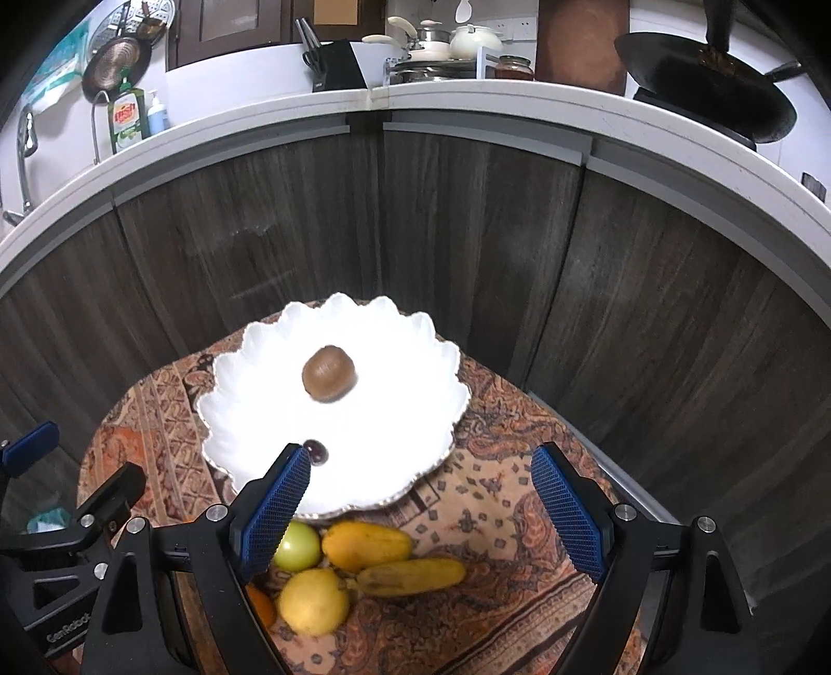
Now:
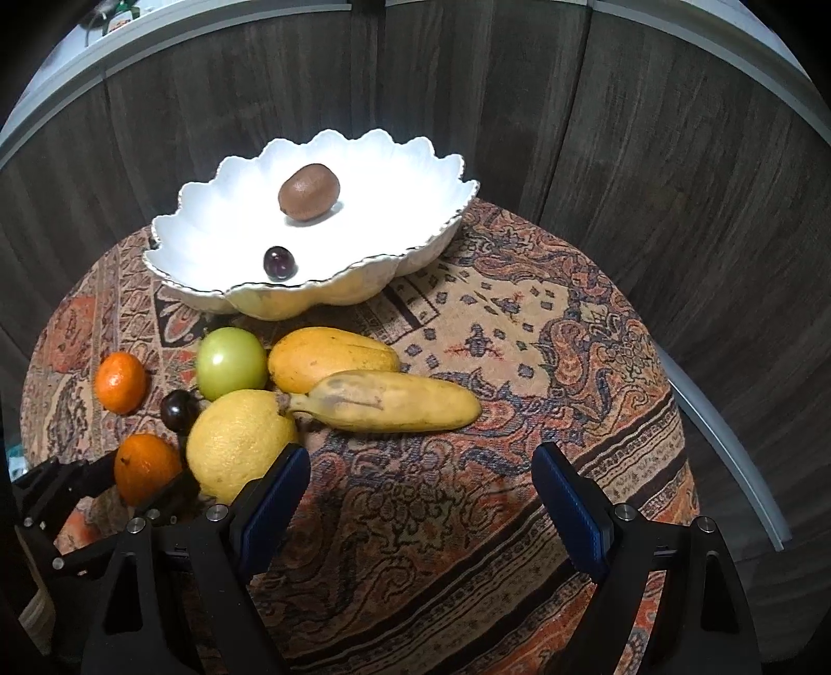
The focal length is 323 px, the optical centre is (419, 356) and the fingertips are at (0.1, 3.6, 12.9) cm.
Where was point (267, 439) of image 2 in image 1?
[334, 606]
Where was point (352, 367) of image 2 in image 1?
[382, 558]
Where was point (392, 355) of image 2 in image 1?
[407, 542]
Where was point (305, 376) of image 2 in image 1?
[351, 561]
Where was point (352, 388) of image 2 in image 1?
[384, 578]
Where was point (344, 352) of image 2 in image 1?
[376, 546]
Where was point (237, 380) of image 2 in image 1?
[304, 559]
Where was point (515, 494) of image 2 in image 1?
[487, 622]
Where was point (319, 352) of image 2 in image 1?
[359, 546]
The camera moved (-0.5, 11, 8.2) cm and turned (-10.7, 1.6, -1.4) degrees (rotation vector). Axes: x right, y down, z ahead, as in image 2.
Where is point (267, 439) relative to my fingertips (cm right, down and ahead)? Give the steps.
In image 1: (334, 606)
Lens distortion: too large to triangulate
Estimated depth ≈ 12.7 cm
Right of the camera ≈ -6.7 cm
Down from the camera ≈ 3.6 cm
From the fingertips = (right, down, depth) − fingertips = (-6.7, 3.6, 12.7) − (0.1, 3.6, 12.9) = (-6.8, 0.0, -0.2) cm
Between the fingers? no
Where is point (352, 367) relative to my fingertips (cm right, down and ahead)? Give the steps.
In image 1: (382, 558)
Lens distortion: too large to triangulate
Estimated depth ≈ 16.5 cm
Right of the camera = (x − centre x) × depth ÷ focal length = (352 − 419) × 16.5 ÷ 323 = -3.4 cm
Down from the camera = (y − centre y) × depth ÷ focal length = (367 − 356) × 16.5 ÷ 323 = 0.6 cm
From the fingertips = (right, down, depth) − fingertips = (-3.4, 0.6, 16.5) − (0.1, 3.6, 12.9) = (-3.5, -3.0, 3.6) cm
Between the fingers? no
